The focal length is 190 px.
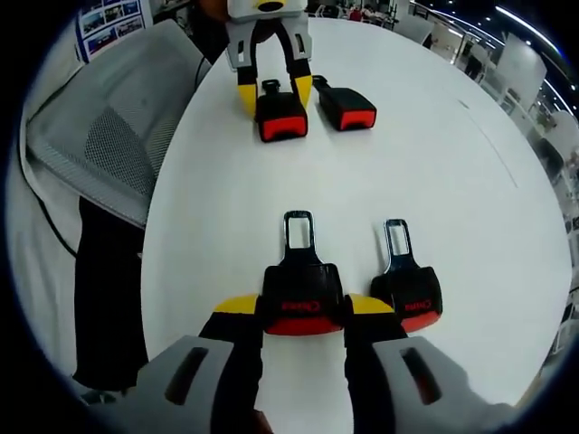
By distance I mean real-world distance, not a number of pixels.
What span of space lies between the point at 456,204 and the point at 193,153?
309 millimetres

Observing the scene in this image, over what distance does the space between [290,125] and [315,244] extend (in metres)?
0.117

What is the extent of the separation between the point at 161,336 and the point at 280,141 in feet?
0.724

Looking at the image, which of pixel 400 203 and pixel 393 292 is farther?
pixel 400 203

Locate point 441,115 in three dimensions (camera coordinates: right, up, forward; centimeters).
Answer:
(28.3, 19.4, 24.9)

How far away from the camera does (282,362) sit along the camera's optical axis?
10.4 cm

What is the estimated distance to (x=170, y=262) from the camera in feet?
0.440

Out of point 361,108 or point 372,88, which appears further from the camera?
point 372,88

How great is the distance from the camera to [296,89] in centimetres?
18.5

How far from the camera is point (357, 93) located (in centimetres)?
19.7

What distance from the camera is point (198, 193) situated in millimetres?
165

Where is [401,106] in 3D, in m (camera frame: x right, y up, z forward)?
(0.175, 0.181, 0.243)

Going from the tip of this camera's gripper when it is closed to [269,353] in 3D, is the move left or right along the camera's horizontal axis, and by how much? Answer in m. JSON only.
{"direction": "left", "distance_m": 0.022}

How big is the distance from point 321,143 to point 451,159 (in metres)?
0.194

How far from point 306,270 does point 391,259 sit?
6.7 cm

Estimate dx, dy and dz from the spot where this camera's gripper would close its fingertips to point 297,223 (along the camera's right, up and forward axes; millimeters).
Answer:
(-2, 56, 26)

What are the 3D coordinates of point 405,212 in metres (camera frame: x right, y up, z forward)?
(0.103, 0.004, 0.157)

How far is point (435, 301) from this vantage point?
3.90 inches

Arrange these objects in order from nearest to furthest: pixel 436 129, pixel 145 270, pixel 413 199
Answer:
pixel 145 270 < pixel 413 199 < pixel 436 129

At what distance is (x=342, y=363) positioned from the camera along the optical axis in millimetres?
102

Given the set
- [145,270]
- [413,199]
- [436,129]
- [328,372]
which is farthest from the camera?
[436,129]

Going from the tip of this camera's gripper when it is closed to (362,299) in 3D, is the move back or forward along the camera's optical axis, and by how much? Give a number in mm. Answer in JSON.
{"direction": "back", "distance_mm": 28}

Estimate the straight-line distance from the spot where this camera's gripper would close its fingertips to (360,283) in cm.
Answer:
4.6

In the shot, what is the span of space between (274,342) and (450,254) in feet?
0.569

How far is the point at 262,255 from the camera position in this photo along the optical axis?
0.140m

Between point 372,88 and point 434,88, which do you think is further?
point 434,88

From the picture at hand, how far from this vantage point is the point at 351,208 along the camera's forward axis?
0.519ft
